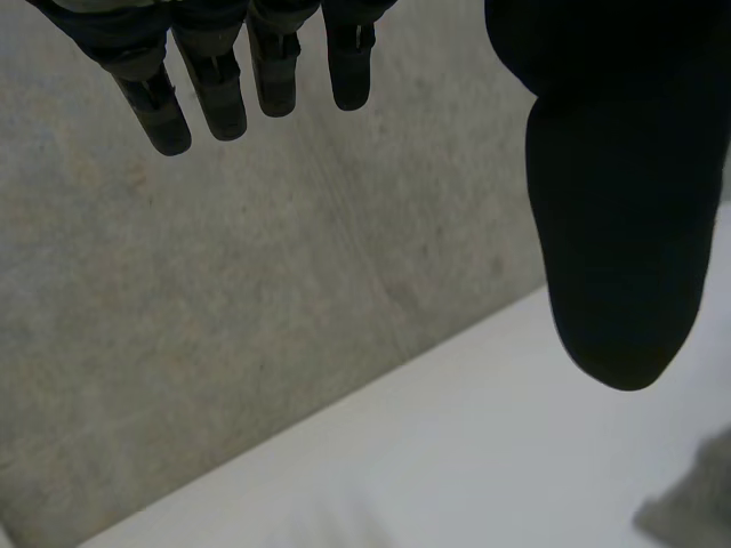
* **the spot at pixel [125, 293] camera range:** 0.59 metres
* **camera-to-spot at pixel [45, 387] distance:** 0.57 metres
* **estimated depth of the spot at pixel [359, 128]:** 0.69 metres
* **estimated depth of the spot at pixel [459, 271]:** 0.75 metres
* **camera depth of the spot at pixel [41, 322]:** 0.57 metres
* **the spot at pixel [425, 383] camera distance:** 0.61 metres
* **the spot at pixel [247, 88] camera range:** 0.64 metres
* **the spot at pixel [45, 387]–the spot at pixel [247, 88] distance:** 0.48 metres
